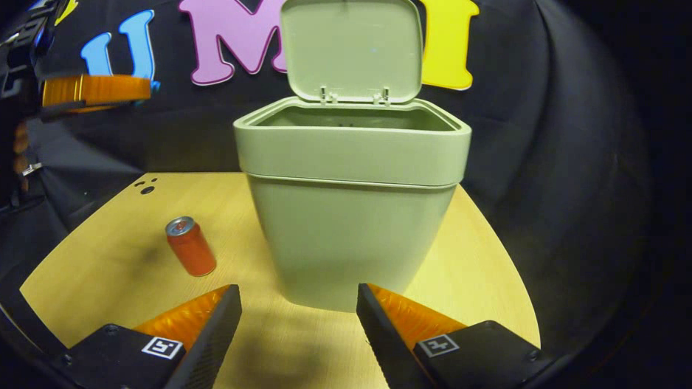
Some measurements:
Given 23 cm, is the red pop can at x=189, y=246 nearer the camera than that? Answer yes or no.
no
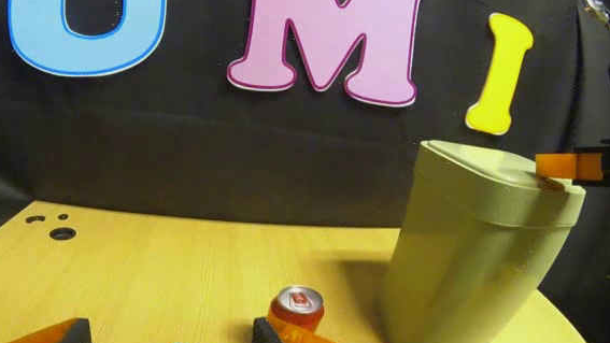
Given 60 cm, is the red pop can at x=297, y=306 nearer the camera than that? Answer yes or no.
yes
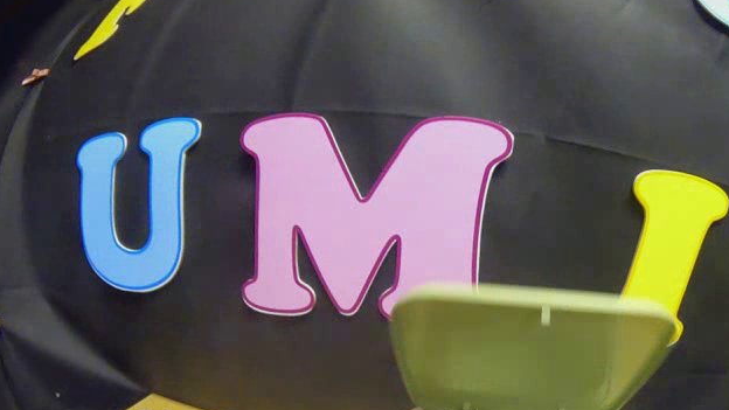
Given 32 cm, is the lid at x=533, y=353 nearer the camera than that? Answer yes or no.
yes
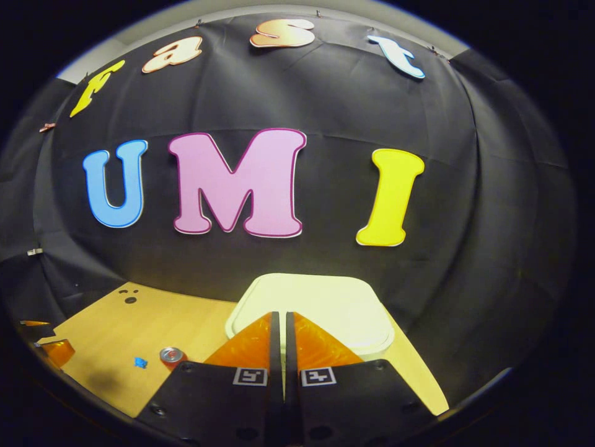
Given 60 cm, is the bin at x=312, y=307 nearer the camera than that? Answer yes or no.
yes
